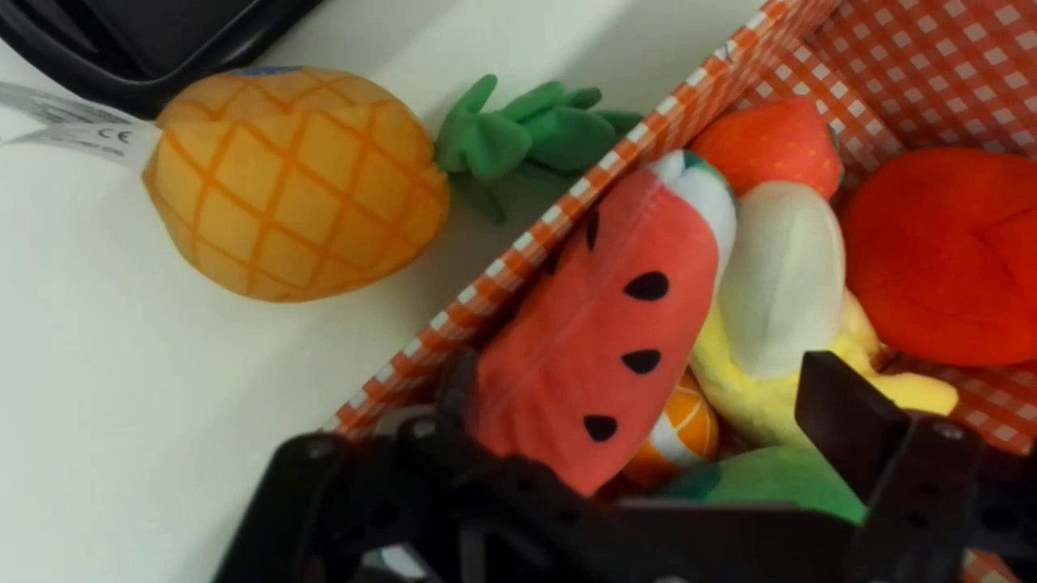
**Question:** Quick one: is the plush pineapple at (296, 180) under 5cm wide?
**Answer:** No.

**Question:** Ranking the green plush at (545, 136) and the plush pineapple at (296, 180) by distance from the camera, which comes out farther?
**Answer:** The green plush.

